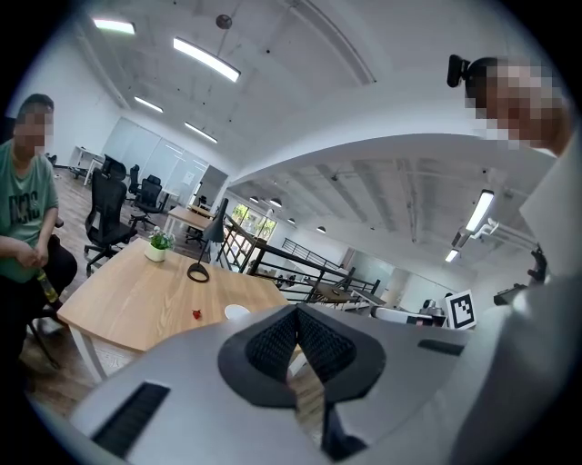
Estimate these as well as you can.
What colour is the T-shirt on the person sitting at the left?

Green

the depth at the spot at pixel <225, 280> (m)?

0.89 m.

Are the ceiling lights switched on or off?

The ceiling lights are switched on.

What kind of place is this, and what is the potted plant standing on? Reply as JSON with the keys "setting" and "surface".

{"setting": "indoor office or workshop", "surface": "wooden tabletop"}

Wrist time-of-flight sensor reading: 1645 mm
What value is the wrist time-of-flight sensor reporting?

1645 mm

